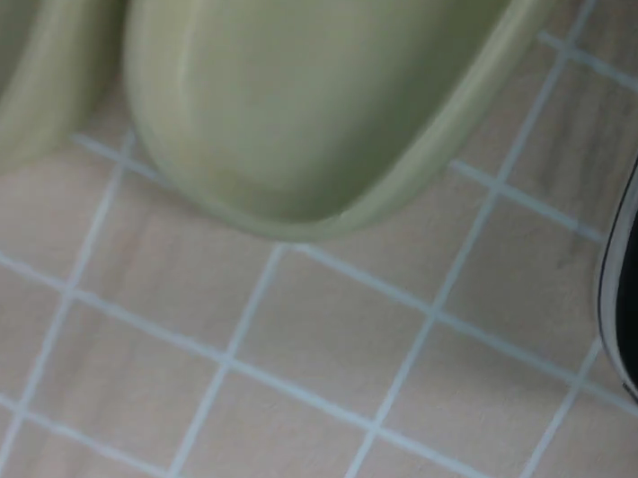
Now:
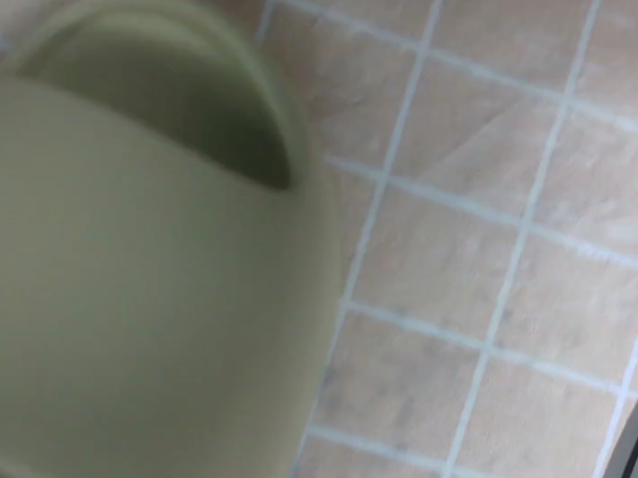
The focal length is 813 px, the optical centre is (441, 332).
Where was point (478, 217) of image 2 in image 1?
out of view
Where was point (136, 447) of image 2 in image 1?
out of view
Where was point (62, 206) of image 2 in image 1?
out of view
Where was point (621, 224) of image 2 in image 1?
out of view
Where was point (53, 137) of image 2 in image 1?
out of view
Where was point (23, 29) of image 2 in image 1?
out of view
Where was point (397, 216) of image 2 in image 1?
out of view
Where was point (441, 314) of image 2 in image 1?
out of view
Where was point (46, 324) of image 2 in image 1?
out of view
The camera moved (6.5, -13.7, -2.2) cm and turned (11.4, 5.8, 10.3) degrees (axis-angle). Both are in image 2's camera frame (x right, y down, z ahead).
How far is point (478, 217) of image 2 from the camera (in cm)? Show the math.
Same point in image 1: out of view, so can't triangulate
Depth by eye ≈ 25.9 cm
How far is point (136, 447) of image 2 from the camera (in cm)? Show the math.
Same point in image 1: out of view, so can't triangulate
Depth by eye ≈ 17.9 cm
